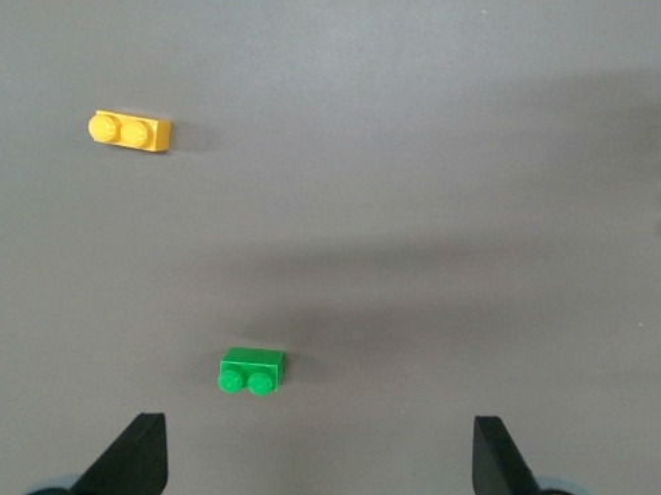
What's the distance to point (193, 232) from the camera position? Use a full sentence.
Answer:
Point (193, 232) appears at a camera distance of 57.5 centimeters.
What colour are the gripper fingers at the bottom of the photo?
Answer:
Black
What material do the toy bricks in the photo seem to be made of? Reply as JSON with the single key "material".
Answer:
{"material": "plastic"}
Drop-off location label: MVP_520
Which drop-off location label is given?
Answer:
MVP_520
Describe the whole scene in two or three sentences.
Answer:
Two small toy bricks, one yellow and one green, lie apart on a plain grey surface. The yellow one is toward the upper left, and the green one is lower down, left of centre. Two dark gripper fingers reach in from the bottom edge, and soft shadows fall across the surface.
